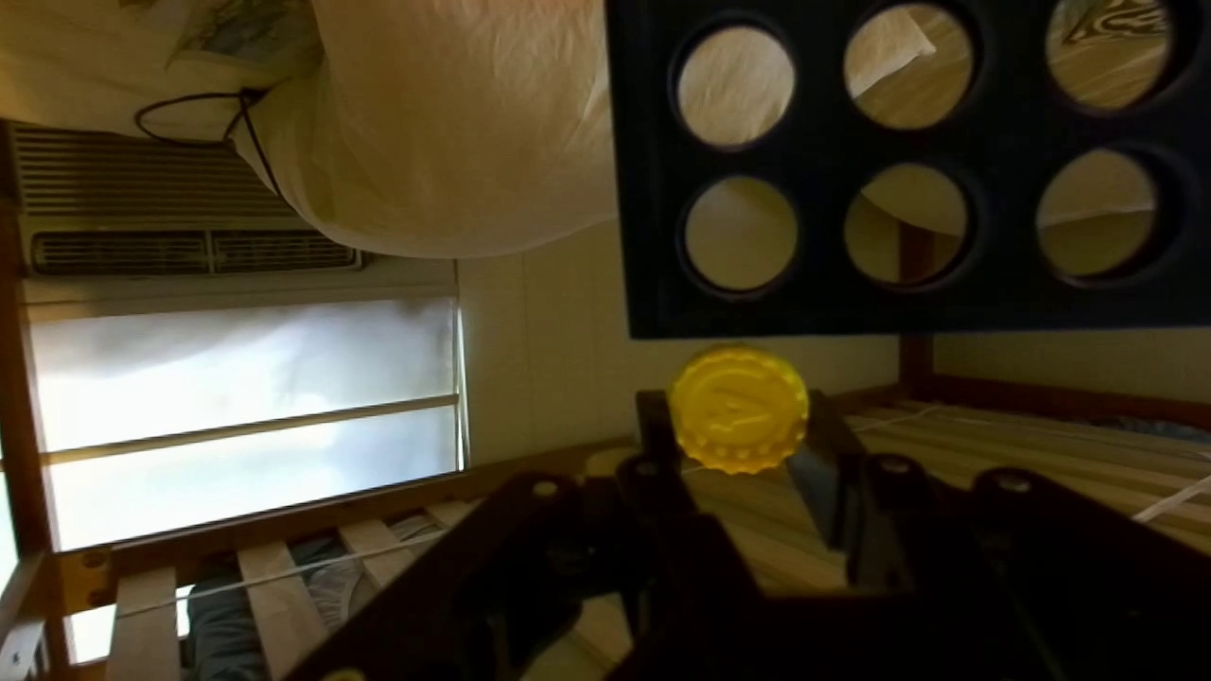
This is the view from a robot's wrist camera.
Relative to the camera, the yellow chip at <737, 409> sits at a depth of 6.2 inches.
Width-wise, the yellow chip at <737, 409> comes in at 1.2 inches.
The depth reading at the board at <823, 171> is 5.5 inches.
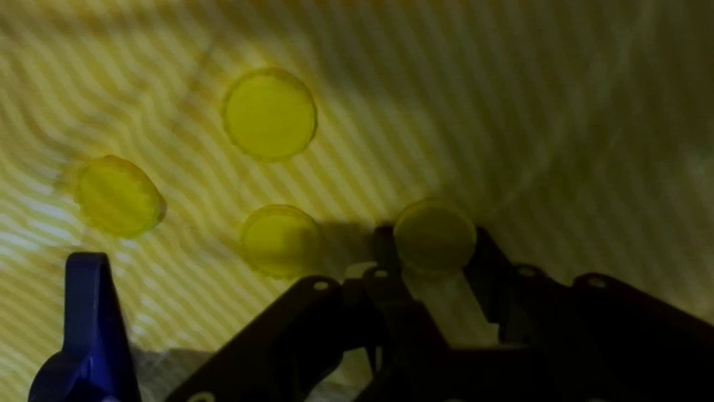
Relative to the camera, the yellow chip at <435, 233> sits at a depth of 6.1 inches.
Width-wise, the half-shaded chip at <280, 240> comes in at 1.3 inches.
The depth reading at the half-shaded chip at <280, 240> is 6.5 inches.
